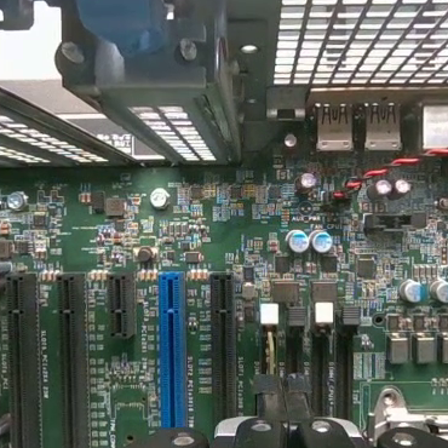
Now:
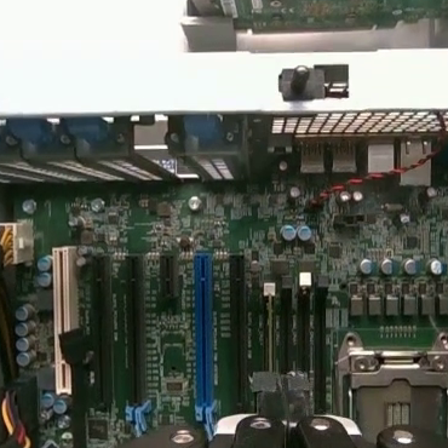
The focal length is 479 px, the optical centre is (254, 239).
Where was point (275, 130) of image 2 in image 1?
[279, 79]
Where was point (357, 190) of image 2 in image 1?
[401, 178]
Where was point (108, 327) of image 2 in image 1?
[33, 379]
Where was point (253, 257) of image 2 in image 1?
[246, 276]
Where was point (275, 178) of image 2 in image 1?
[278, 161]
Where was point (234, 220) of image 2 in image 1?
[217, 223]
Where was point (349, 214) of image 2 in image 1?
[388, 214]
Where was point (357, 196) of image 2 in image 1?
[402, 186]
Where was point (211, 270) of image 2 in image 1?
[184, 296]
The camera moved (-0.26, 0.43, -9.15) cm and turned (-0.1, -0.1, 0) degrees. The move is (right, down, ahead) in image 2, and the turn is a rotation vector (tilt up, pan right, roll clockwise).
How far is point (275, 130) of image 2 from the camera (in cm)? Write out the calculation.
Same point in image 1: (279, 79)
Lens distortion: small
Without the rotation = (279, 79) rotated by (0.1, 0.1, 0) degrees = (280, 78)
Shift in y = 78 - 130 = -52 px
Pixels from centre = 78 - 239 = -161 px
Depth = (focal length · move down - pixels from centre · move ahead) / shift = (479 · 0.43 - (-161) · (-9.15)) / (-52) = (205.97 - 1473.15) / (-52) = -1267.18 / (-52) = 24.4 cm
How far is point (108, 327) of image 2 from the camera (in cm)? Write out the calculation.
Same point in image 1: (33, 379)
Lens distortion: small
Without the rotation = (33, 379) rotated by (0.1, 0.1, 0) degrees = (34, 378)
Shift in x = 34 - 108 = -74 px
Pixels from centre = 34 - 254 = -220 px
Depth = (focal length · move right - pixels from centre · move ahead) / shift = (479 · (-0.26) - (-220) · (-9.15)) / (-74) = (-124.54 - 2013) / (-74) = -2137.54 / (-74) = 28.9 cm
